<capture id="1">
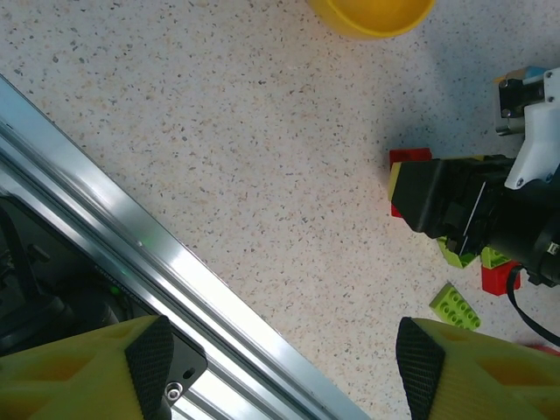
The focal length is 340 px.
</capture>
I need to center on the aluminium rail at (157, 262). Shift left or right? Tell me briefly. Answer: I'm going with left.
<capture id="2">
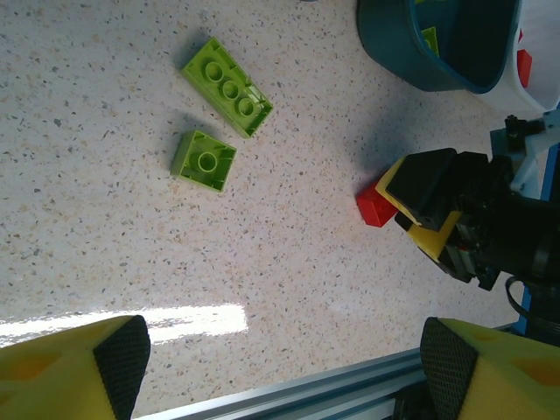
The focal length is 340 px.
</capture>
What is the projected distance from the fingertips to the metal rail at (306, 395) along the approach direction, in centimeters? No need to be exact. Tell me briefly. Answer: Around 15 cm forward.
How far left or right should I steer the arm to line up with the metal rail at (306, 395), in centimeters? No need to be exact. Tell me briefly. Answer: I'd say 2 cm right.
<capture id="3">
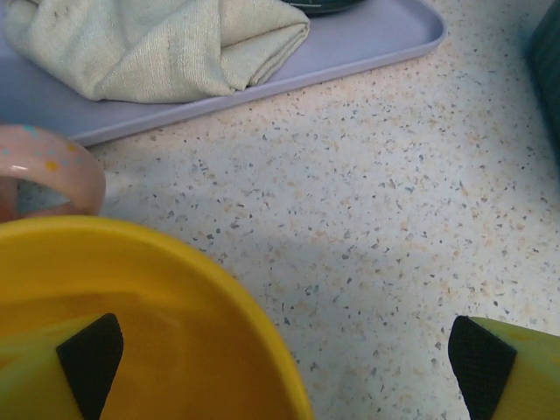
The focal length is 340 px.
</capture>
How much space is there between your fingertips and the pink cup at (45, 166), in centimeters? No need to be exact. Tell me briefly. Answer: I'd put it at 8 cm.
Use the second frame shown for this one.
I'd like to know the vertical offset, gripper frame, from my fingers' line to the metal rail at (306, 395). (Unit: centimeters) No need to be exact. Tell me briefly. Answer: About 24 cm down.
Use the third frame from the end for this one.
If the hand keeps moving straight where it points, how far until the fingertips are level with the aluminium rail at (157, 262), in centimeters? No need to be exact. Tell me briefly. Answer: About 15 cm.
